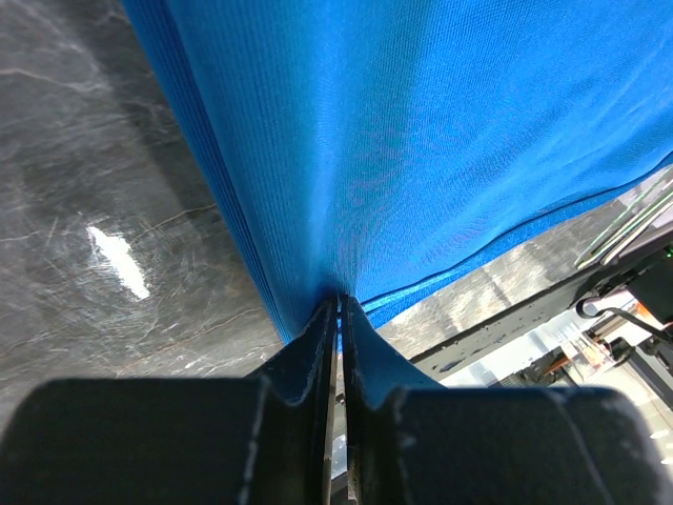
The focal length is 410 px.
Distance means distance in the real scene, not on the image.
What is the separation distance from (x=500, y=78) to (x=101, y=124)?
85mm

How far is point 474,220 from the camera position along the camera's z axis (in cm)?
15.1

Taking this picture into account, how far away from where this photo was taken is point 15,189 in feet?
0.21

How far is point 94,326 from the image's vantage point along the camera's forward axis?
9.8 cm

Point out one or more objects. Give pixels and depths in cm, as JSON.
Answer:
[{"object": "blue fabric", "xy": [421, 137], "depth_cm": 10.0}]

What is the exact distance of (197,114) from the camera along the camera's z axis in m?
0.07

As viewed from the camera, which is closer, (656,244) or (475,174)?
(475,174)

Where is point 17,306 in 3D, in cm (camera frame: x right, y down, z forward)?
(-6.5, 1.0, 8.1)

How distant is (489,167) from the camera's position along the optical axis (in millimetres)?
126

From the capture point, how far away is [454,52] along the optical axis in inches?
3.29

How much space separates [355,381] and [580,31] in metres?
0.10

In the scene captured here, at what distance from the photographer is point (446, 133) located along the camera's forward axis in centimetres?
10.3

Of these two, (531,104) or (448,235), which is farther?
(448,235)

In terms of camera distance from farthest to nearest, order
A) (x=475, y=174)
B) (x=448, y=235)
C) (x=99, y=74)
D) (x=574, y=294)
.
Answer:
(x=574, y=294) → (x=448, y=235) → (x=475, y=174) → (x=99, y=74)

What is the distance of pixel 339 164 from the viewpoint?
9.4 centimetres

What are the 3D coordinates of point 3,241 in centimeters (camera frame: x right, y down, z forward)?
(-5.7, -0.2, 6.9)

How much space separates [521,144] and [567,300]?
0.36m

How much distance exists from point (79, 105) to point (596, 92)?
0.14 meters
